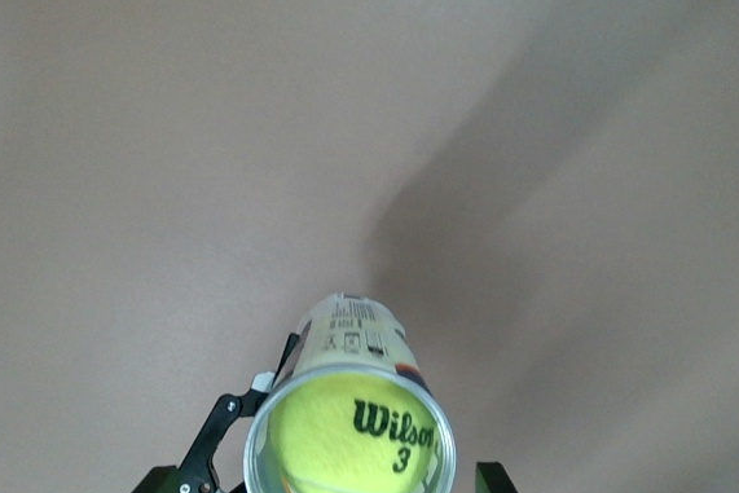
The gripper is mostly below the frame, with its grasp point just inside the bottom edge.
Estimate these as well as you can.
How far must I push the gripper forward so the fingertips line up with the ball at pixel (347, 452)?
3.1 centimeters
